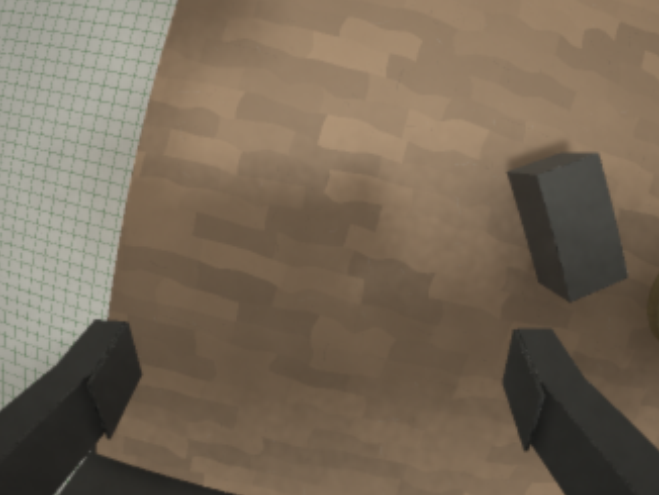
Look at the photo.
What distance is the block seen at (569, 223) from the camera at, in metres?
About 0.321 metres
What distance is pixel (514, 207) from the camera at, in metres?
About 0.380 metres
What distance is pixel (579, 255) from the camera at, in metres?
About 0.325 metres
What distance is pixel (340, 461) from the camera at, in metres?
About 0.416 metres
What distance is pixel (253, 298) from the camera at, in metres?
About 0.392 metres
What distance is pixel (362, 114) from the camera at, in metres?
About 0.369 metres
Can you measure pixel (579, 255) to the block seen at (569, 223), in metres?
About 0.024 metres
